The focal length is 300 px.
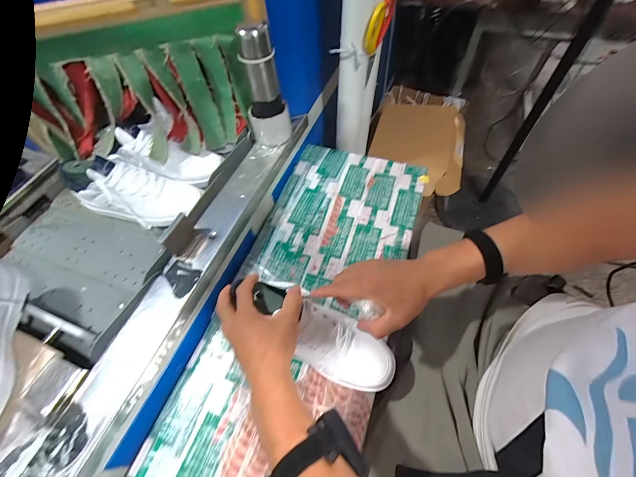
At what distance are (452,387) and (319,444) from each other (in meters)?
0.27

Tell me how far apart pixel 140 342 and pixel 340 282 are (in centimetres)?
33.8

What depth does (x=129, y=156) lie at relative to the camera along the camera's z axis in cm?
62.1

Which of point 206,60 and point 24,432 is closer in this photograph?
point 24,432

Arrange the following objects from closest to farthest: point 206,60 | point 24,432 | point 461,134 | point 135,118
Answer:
point 24,432, point 206,60, point 135,118, point 461,134

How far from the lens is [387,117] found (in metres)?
1.17

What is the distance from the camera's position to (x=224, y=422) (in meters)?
0.47

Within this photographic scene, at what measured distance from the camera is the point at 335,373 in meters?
0.46

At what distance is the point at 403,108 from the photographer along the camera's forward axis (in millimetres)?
1126

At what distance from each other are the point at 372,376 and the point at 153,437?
355mm

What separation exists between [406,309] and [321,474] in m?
0.20

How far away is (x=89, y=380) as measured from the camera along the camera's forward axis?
44.6 cm

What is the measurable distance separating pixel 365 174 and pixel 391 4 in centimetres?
33.8

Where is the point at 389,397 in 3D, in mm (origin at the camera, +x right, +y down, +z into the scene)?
(125, 277, 512)

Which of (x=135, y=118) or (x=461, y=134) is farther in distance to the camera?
(x=461, y=134)

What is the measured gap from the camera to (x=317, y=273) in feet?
1.95

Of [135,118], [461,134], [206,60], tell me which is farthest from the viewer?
[461,134]

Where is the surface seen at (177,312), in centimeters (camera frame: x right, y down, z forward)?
(-23.8, 12.6, 50.2)

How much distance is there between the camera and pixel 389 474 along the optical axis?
43.6 cm

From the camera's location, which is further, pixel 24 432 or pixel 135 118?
pixel 135 118

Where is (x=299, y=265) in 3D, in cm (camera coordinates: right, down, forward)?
(-3.7, 5.5, 60.7)

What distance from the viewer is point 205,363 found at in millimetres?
515

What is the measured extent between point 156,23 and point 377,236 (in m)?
0.58
